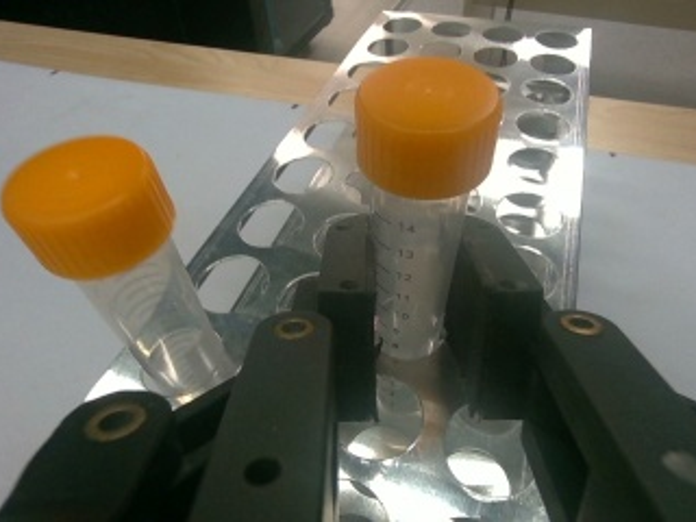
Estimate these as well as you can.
So how far away from us is the upright tube at (427, 131) in this picture? [cm] Round it. Spell it out.
=> Six centimetres.
Work out whether the spot at (620, 344) or the spot at (140, 120) is the more distant one.
=> The spot at (140, 120).
Given the spot at (601, 44) and the spot at (536, 501), return the one farther from the camera.
=> The spot at (601, 44).
farther from camera: the spot at (53, 125) or the spot at (442, 438)?
=> The spot at (53, 125).
So how far away from us is the spot at (290, 205) in this picture? [cm] Round it. Spell it out.
=> Fourteen centimetres.
Q: distance between the upright tube at (427, 131) and the spot at (140, 120)? [cm] Round it. Spell it out.
=> Thirty-one centimetres.
Say how far the spot at (620, 344) is from the spot at (442, 438). [cm] Round it. Spell it out.
=> Three centimetres.
